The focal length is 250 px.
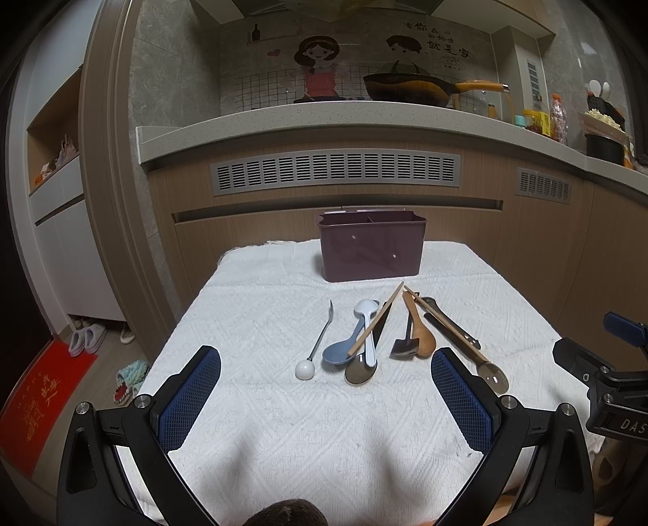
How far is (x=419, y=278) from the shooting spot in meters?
0.424

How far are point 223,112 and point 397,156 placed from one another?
87.2 cm

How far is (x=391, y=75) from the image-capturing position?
0.546 metres

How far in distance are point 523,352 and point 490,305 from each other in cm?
11.3

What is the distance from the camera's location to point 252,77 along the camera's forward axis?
813 mm

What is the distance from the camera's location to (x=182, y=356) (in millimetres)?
278

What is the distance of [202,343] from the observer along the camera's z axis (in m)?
0.301

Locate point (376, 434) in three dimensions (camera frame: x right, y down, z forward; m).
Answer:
(0.046, 0.144, 0.187)

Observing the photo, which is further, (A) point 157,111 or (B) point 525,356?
(A) point 157,111

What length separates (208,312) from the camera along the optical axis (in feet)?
1.203

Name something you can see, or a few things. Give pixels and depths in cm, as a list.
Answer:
- white cloth [259,429]: 19.5 cm

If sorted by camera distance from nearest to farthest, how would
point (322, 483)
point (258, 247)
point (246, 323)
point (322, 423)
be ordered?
point (322, 483) → point (322, 423) → point (246, 323) → point (258, 247)

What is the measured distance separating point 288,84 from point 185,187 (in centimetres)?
70.6

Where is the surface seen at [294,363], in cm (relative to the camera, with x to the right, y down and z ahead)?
(-3.5, 10.4, 27.4)

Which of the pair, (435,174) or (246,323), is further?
(435,174)

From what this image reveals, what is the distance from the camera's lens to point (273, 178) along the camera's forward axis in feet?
1.693

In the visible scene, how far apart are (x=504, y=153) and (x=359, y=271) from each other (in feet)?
1.642

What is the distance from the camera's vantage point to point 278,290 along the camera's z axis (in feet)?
1.369
